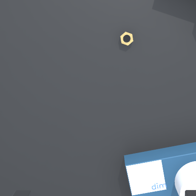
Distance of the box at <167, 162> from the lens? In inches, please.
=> 11.6
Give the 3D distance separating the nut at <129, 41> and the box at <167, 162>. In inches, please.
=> 5.6
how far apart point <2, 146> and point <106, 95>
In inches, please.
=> 5.7
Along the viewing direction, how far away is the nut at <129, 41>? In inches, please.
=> 11.1
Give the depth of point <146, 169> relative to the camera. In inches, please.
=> 11.7
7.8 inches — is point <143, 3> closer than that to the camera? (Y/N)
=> N
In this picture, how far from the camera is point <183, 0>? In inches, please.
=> 10.8
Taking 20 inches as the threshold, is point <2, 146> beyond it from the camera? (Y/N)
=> N
